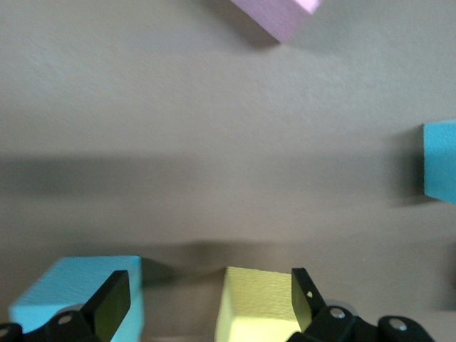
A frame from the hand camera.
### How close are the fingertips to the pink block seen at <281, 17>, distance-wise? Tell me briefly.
Looks like 15.7 cm.

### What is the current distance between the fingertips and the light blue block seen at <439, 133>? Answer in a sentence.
The light blue block seen at <439, 133> is 19.0 cm away.

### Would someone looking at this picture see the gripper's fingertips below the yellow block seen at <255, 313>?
No.

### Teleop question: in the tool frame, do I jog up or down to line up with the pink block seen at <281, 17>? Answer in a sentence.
In the end effector's frame, the vertical direction toward the pink block seen at <281, 17> is up.

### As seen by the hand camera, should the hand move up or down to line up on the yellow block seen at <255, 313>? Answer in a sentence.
It has to go down to point at the yellow block seen at <255, 313>.

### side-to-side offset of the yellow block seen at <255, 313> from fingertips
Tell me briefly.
Something like 2.7 cm to the right.

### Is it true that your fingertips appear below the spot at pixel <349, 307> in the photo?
No.

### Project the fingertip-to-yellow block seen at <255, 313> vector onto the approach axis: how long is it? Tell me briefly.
Around 0.6 cm forward.

